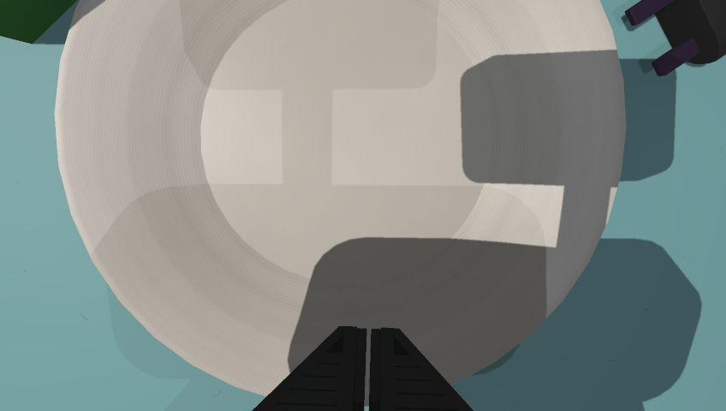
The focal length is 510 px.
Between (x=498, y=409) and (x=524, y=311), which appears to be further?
(x=498, y=409)

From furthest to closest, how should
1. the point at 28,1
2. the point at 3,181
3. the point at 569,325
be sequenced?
the point at 569,325 → the point at 3,181 → the point at 28,1

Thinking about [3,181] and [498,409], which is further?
[498,409]

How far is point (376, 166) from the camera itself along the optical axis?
0.652 ft

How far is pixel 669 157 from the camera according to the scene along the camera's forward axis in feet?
0.694

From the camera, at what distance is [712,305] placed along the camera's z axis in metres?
0.224

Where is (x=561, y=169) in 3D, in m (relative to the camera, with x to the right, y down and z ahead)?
(0.076, -0.014, 0.193)

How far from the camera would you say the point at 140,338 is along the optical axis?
0.208m

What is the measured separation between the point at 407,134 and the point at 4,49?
152mm

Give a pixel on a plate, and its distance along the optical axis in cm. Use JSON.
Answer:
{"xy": [339, 170], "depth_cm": 19.8}

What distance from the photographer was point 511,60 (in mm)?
191

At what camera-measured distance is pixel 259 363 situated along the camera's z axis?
0.629 feet

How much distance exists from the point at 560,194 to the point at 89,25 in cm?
17.6

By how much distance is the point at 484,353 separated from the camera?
0.195 m

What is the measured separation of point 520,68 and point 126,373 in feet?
0.655

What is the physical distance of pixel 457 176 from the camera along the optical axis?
0.662 feet

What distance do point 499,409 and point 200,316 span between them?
0.136m

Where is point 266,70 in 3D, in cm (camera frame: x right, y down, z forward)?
(-3.6, -5.1, 19.0)
